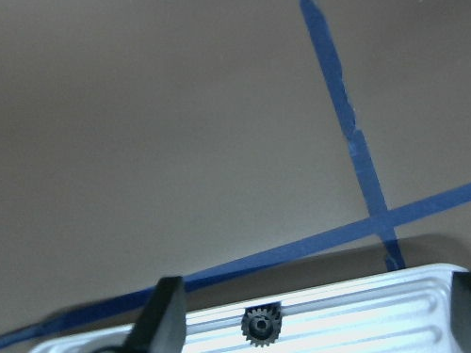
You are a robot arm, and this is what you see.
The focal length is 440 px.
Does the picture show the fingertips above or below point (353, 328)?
Above.
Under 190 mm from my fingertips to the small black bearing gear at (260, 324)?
Yes.
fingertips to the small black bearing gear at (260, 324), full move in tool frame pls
Left 24 mm, then down 55 mm, then forward 67 mm.
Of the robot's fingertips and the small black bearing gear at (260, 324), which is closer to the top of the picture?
The robot's fingertips.
